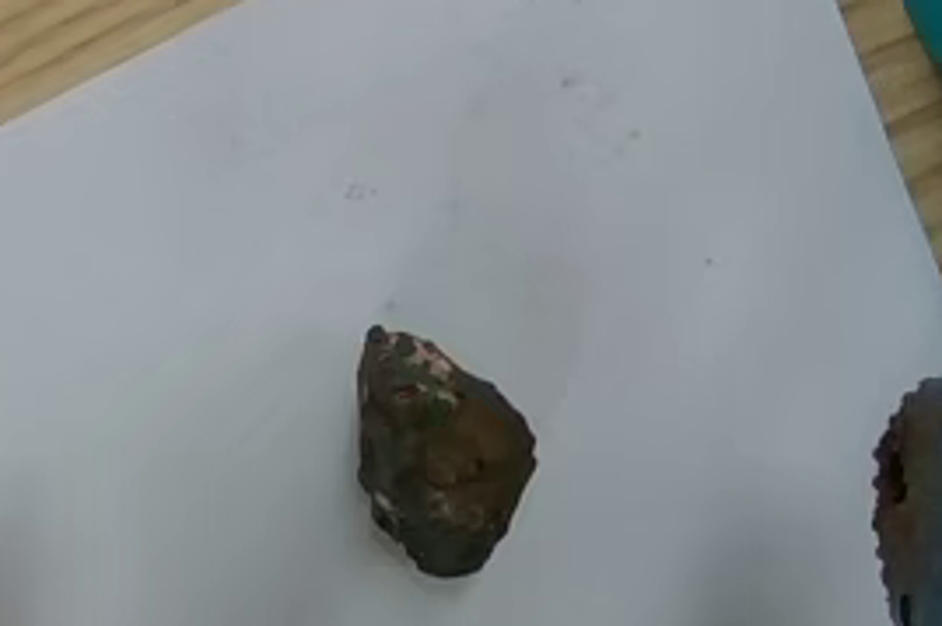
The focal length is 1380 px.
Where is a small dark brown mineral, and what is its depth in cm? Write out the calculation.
Pixel: (446, 452)
Endpoints: (446, 354), (446, 575)
Span in pixels = 575 - 354 = 221 px
True span ≈ 2.5 cm
Depth = focal length · true span / span in pixels = 1380 · 2.5 / 221 = 15.6 cm
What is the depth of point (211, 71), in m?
0.154
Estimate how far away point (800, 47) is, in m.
0.156
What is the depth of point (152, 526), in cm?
16.4
